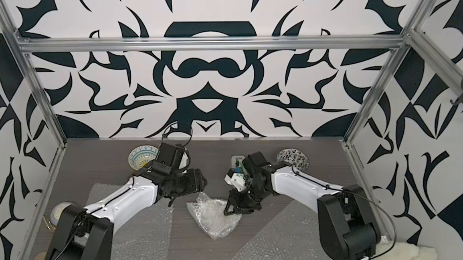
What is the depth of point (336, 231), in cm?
55.5
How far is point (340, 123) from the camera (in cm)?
121.6
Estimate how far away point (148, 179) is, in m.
0.671
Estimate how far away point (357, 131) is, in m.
1.214
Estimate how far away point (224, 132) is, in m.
1.261
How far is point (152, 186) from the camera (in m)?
0.658
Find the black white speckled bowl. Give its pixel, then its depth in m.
(295, 157), 1.133 m
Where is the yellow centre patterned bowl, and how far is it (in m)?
(139, 156), 1.133 m
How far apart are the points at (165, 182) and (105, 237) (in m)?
0.239
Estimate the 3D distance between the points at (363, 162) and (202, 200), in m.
0.700
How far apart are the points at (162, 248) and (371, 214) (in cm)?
58.0
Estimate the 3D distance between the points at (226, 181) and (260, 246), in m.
0.225
